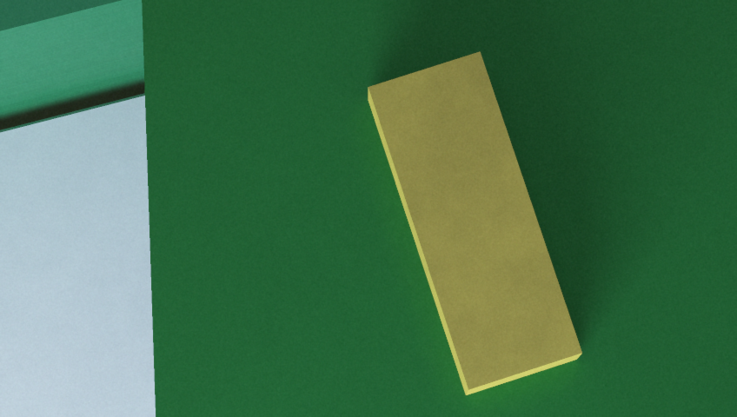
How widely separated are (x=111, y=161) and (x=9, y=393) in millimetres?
164

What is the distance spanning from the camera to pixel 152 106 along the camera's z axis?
1.190m

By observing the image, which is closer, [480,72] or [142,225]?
[480,72]

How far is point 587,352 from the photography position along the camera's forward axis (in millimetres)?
1172

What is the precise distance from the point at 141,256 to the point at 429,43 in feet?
1.702

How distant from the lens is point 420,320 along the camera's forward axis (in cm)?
117.4

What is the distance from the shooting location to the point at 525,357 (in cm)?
114.3

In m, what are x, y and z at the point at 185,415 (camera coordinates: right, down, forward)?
(-0.083, 0.094, 1.167)

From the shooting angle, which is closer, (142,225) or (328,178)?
(328,178)

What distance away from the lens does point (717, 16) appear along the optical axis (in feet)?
3.928

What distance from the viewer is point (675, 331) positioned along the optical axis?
1.174 meters

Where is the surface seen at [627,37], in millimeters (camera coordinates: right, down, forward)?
(120, -79, 1196)

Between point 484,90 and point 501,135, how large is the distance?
0.022 m

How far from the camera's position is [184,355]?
1171 mm

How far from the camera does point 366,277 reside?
3.863 ft

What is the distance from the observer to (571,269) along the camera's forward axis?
1.178 metres

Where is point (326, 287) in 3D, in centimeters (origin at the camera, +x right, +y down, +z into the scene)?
(-1.9, 3.6, 117.7)

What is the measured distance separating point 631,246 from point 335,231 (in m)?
0.136

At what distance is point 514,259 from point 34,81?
557 millimetres
